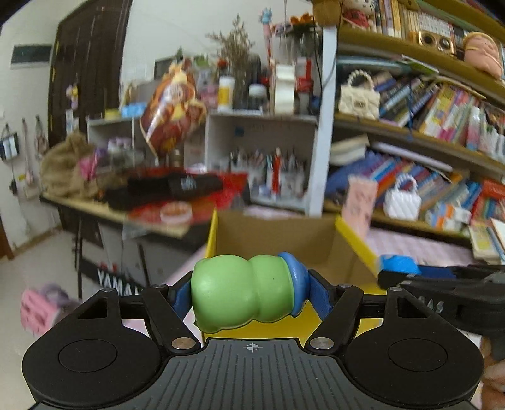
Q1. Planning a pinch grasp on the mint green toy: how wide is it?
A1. ~3.5 cm

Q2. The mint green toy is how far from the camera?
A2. ~11.7 cm

